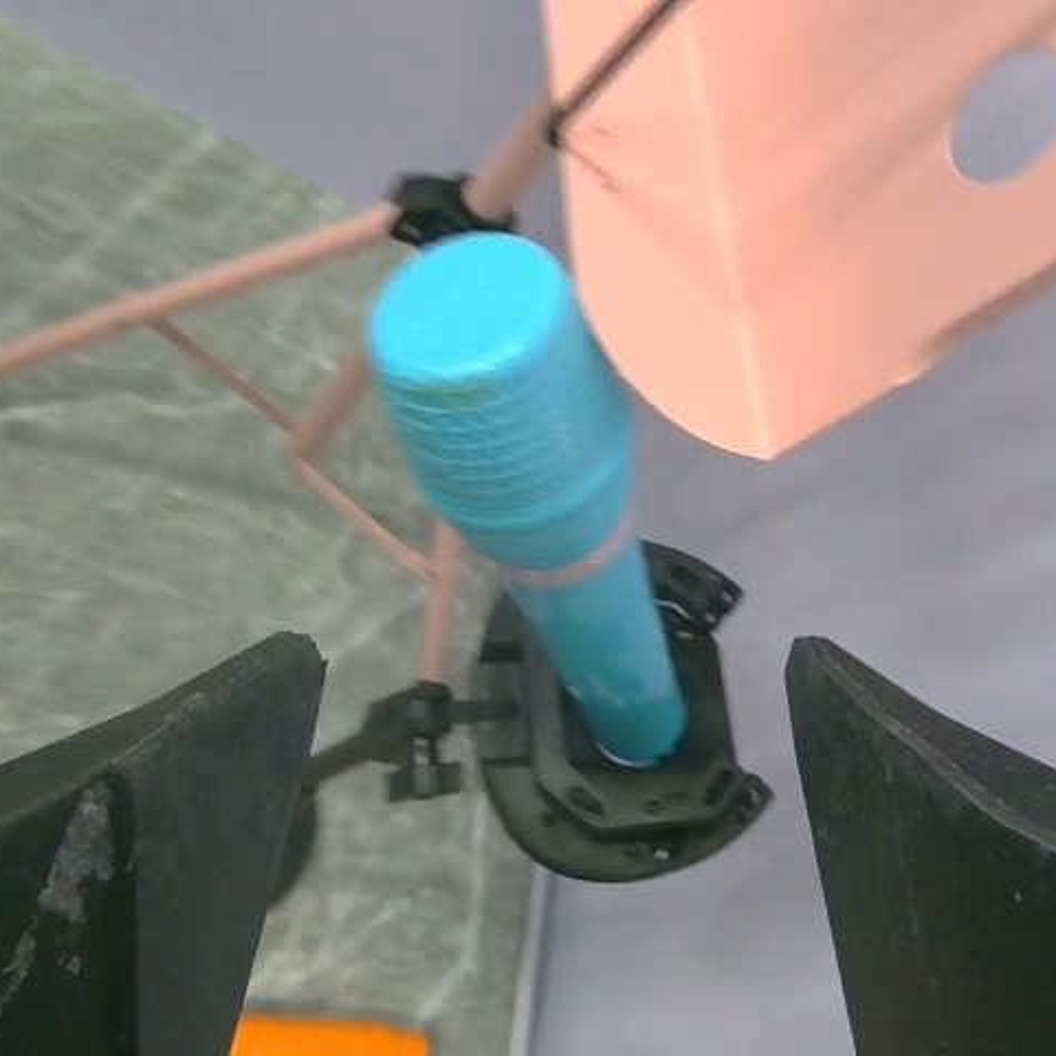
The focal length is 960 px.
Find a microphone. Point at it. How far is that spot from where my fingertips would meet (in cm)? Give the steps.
Where the fingertips would meet: pixel (545, 643), depth ~ 14.9 cm
Microphone: pixel (504, 397), depth ~ 16.4 cm
Ahead = object depth - fingertip depth = 16.4 - 14.9 = 1.5 cm
Right of the fingertips ~ -0.8 cm
Down from the fingertips ~ -4.0 cm
Distance = sqrt(ahead**2 + right**2 + down**2) = sqrt(1.5**2 + (-0.8)**2 + (-4.0)**2) = 4.3 cm
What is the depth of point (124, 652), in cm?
50.8
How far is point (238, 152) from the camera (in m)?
0.66
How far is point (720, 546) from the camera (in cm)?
61.5
